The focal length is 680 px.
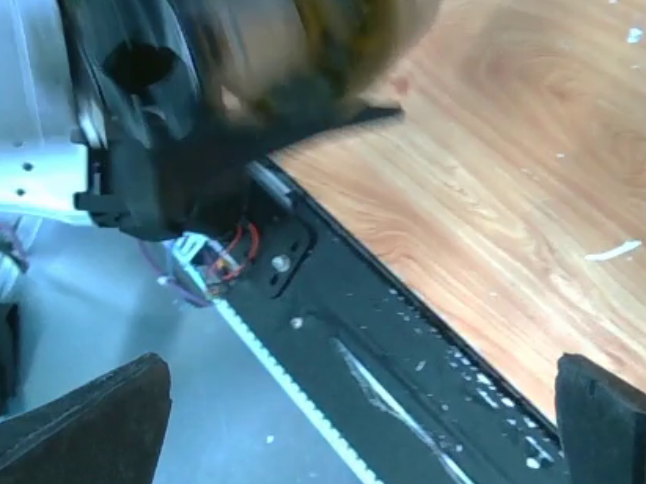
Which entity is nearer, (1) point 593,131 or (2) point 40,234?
(1) point 593,131

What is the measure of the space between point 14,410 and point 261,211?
0.45m

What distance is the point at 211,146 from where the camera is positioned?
0.778ft

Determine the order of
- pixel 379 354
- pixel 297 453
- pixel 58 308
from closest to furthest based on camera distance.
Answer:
pixel 379 354, pixel 297 453, pixel 58 308

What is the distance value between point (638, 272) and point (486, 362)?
0.12 metres

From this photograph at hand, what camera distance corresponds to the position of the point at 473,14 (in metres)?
0.49

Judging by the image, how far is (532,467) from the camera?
42.5 centimetres

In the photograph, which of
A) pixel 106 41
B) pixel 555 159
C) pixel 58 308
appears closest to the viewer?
pixel 106 41

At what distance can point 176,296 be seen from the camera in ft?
2.17

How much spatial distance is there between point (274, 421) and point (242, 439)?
41mm

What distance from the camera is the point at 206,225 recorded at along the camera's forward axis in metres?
0.58

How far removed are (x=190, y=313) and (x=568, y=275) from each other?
0.36 metres

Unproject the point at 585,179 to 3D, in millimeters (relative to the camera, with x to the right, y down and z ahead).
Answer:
(170, -40, 424)

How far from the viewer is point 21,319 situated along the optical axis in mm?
831

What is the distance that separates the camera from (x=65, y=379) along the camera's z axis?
0.76 metres

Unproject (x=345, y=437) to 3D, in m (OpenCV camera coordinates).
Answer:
(0.018, 0.152, 0.518)

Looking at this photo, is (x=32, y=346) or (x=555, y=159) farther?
(x=32, y=346)

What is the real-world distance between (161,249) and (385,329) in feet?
0.90

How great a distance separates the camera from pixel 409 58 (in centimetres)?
52.2

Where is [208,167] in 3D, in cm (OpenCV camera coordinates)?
(-3.9, -2.6, 24.1)

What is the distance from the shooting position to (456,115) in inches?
19.28

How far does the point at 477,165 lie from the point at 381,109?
215mm

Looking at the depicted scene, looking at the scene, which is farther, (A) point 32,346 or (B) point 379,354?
(A) point 32,346
